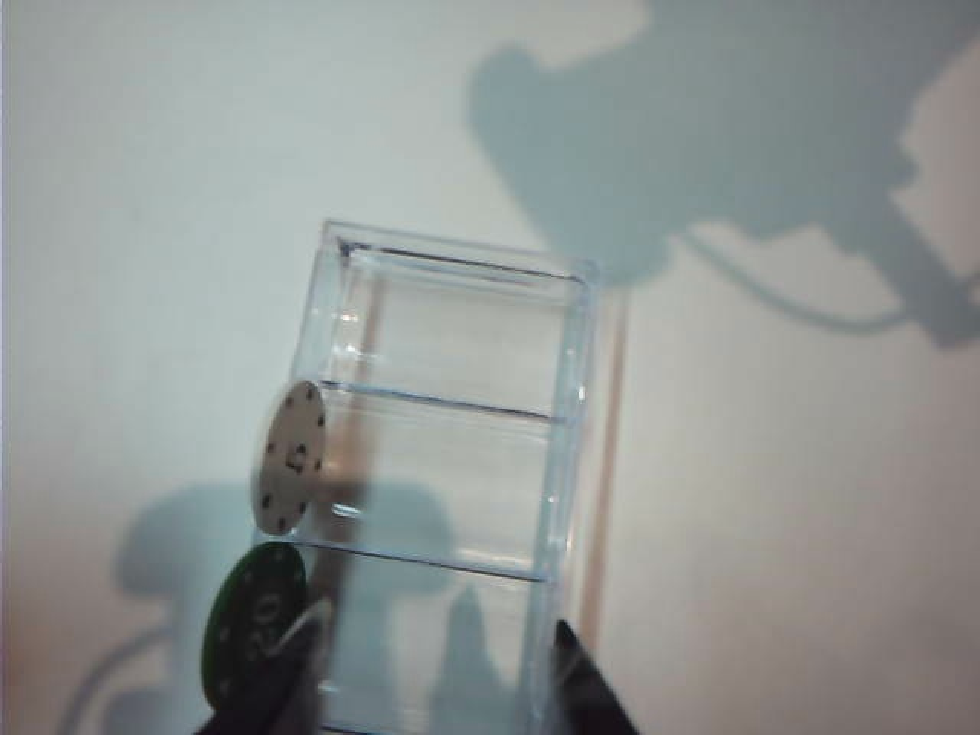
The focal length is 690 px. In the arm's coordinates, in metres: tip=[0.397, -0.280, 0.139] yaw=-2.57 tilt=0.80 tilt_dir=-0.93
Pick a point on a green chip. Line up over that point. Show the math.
Green chip: pixel (261, 601)
Where the gripper would land: (491, 612)
Gap right in the picture ≈ -0.051 m
Gap up in the picture ≈ 0.002 m
Picture right, in the arm's axes = (cos(yaw), sin(yaw)) = (cos(-2.57), sin(-2.57)) = (-0.841, -0.541)
Picture up, in the arm's axes = (-sin(yaw), cos(yaw)) = (0.541, -0.841)
Move = gap right × picture right + gap up × picture up = -0.051 × (-0.841, -0.541) + 0.002 × (0.541, -0.841) = (0.044, 0.026) m
Target = tip + move = (0.397, -0.280) + (0.044, 0.026) = (0.441, -0.254) m
Distance to move = √(0.044² + 0.026²) = 0.051 m
Already lined up (within 0.02 m)? 0.051 ≥ 0.02, so no
